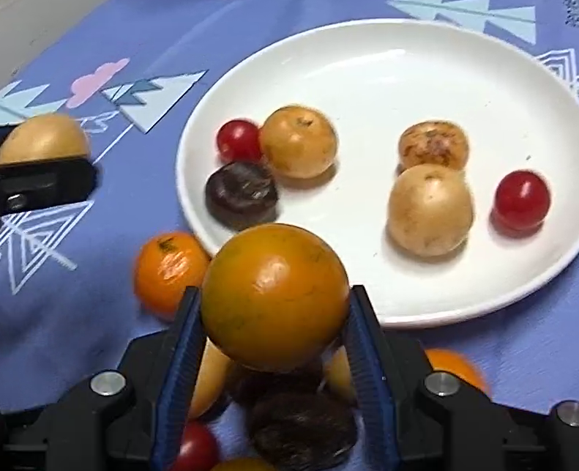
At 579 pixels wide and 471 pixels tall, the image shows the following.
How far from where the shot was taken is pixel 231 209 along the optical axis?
0.771 feet

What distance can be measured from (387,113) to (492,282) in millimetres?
146

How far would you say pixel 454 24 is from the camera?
37.6cm

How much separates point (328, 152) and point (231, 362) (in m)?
0.128

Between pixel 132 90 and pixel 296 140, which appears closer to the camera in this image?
pixel 296 140

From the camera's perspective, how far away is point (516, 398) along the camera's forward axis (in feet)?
0.576

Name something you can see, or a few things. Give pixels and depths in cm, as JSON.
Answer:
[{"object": "tan fruit", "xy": [42, 139], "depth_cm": 15.3}, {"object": "mandarin", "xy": [170, 274], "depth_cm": 20.9}, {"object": "dark fruit", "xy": [241, 195], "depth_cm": 23.7}]

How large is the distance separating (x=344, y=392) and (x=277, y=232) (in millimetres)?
97

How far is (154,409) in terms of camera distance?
7.4 cm

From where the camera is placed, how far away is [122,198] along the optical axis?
30.0 cm

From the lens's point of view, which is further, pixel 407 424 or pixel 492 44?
pixel 492 44

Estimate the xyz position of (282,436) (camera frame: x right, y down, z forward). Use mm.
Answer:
(-2, 75, 157)

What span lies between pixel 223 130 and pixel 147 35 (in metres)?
0.295

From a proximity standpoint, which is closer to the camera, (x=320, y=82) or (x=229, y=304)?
(x=229, y=304)

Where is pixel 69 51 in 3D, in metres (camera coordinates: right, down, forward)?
(-0.275, -0.224, 0.478)

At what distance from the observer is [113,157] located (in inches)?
13.04

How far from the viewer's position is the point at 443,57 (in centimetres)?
31.1

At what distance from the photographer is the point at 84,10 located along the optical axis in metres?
1.286
